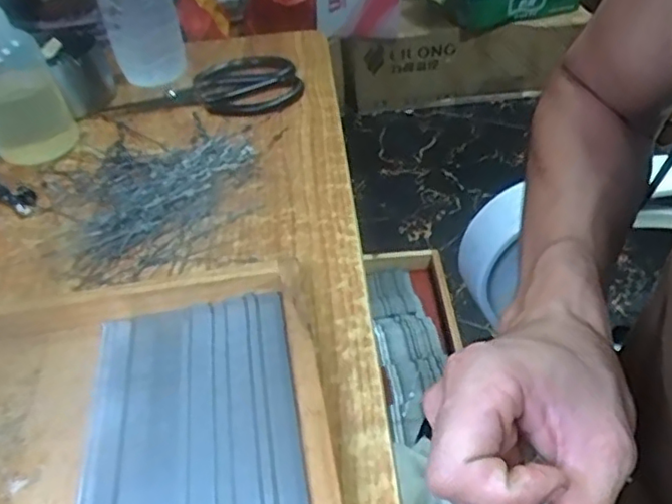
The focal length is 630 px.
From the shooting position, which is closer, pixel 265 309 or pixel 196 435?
pixel 196 435

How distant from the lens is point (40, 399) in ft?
1.079

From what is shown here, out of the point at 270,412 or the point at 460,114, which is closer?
the point at 270,412

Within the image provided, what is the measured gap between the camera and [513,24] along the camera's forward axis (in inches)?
76.60

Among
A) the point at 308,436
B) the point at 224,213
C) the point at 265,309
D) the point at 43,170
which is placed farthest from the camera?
the point at 43,170

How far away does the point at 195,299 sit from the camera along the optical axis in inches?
14.39

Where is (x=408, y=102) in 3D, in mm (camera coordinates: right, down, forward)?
(241, -493, 2080)

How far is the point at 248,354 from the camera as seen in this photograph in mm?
336

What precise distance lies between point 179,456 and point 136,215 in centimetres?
20.0

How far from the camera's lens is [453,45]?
199.2 cm

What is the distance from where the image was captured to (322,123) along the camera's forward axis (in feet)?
1.734

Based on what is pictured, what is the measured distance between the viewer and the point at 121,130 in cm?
54.8

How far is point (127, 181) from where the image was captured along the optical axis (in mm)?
471

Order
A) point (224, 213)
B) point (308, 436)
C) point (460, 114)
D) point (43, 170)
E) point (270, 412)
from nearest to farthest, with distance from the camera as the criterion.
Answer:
point (308, 436) < point (270, 412) < point (224, 213) < point (43, 170) < point (460, 114)

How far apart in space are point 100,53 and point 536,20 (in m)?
1.678

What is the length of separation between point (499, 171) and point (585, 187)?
56.76 inches

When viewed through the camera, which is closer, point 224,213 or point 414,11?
point 224,213

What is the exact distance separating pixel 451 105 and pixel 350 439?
1900mm

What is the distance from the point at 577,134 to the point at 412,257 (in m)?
0.835

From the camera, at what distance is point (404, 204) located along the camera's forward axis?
1679 mm

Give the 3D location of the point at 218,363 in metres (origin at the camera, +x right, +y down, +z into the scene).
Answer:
(-0.063, 0.060, 0.336)

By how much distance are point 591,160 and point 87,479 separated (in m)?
0.321

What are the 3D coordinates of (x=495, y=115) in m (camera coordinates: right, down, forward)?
(0.508, -0.432, 1.995)
